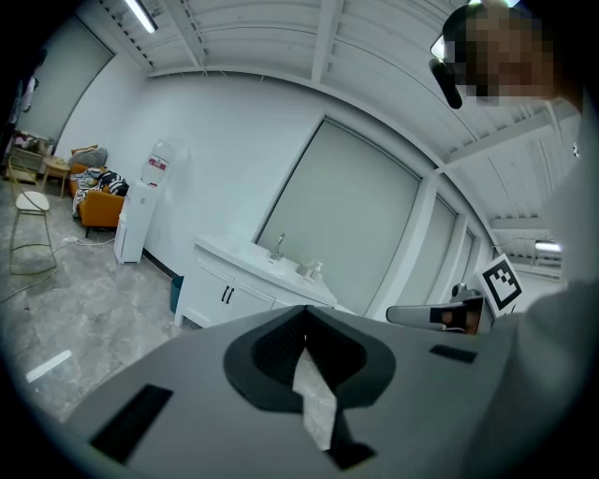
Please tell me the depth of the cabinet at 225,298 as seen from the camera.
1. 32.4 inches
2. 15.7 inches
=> 1.
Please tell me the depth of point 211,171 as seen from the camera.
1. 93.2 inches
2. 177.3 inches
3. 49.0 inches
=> 3.
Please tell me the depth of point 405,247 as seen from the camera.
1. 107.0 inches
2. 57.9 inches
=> 2.
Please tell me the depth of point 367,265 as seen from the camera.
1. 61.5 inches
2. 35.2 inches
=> 1.
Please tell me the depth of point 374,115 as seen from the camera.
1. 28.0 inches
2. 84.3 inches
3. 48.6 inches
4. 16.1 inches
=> 3.
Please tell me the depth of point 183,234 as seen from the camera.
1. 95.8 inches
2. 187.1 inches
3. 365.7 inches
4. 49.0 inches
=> 4.
